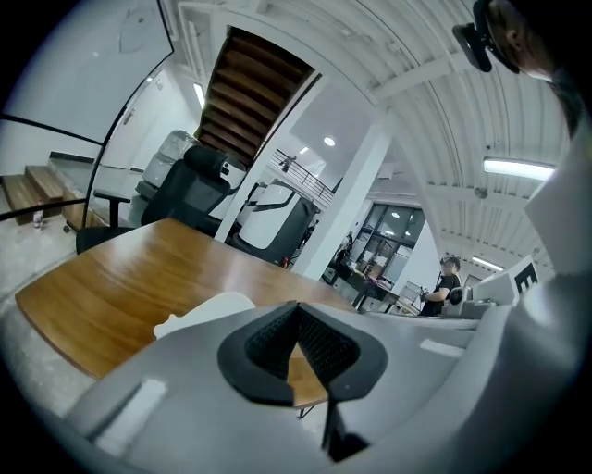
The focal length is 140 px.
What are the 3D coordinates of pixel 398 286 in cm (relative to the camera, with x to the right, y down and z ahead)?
(436.4, 219.7, 498.8)

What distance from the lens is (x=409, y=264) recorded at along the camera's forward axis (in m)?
4.964

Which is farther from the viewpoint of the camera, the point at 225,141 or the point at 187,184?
the point at 225,141

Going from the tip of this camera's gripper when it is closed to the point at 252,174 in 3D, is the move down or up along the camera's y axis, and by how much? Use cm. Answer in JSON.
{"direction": "up", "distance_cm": 60.5}

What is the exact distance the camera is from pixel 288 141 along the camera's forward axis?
572.0 cm

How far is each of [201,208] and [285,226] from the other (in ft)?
3.219

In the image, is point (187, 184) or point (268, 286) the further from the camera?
point (187, 184)

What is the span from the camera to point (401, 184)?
18.208 feet

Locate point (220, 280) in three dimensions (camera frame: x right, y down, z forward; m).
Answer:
(-0.211, 0.126, 0.354)

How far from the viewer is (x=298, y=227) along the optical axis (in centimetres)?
165.9

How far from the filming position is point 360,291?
51.99 inches

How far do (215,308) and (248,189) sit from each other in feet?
3.933

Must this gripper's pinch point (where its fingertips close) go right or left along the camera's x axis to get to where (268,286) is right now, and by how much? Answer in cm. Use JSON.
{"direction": "left", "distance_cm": 10.6}

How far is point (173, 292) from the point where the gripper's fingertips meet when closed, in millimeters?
281

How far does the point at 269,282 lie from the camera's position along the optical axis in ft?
1.670

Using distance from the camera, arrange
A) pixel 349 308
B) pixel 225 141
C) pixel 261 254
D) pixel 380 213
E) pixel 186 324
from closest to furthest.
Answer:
1. pixel 186 324
2. pixel 349 308
3. pixel 261 254
4. pixel 225 141
5. pixel 380 213

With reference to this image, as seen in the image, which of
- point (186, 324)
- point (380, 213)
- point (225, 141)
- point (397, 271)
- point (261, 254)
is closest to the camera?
point (186, 324)

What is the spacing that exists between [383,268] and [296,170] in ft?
21.156

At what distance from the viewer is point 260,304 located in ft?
1.168

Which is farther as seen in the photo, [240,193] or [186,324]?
[240,193]

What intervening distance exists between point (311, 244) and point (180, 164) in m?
1.309

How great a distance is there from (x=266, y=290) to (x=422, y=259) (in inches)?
268.21

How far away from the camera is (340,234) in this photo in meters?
1.344

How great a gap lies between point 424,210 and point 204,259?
369.2cm

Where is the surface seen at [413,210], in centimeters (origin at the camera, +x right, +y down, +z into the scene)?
(590.0, -123.0, 571.6)

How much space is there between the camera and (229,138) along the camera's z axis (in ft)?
7.116

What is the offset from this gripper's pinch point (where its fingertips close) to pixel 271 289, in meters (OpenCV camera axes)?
(-0.094, 0.138, 0.360)
